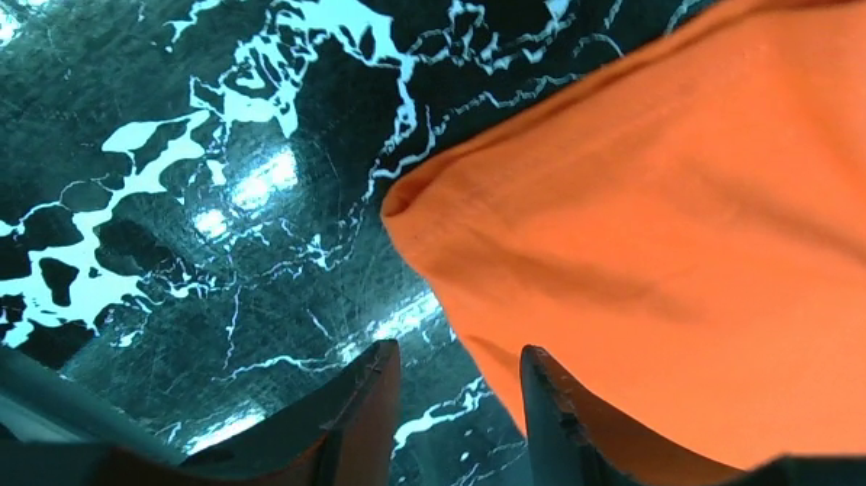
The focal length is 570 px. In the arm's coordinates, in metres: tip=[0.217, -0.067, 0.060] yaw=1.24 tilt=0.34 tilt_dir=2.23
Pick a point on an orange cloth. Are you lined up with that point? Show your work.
Orange cloth: pixel (698, 225)
Going straight down, the gripper lands at: (434, 274)
Offset right in the image ≈ 0.094 m
Offset up in the image ≈ 0.011 m
Image right, in the arm's axes = (cos(yaw), sin(yaw)) = (cos(1.24), sin(1.24)) = (0.325, 0.946)
Image up, in the arm's axes = (-sin(yaw), cos(yaw)) = (-0.946, 0.325)
Move = offset right * image right + offset up * image up = 0.094 * (0.325, 0.946) + 0.011 * (-0.946, 0.325) = (0.020, 0.092) m
New position = tip + move = (0.217, -0.067) + (0.020, 0.092) = (0.237, 0.025) m
Length of the move = sqrt(0.020^2 + 0.092^2) = 0.094 m
Lined up (within 0.02 m)? 0.094 >= 0.02, so no
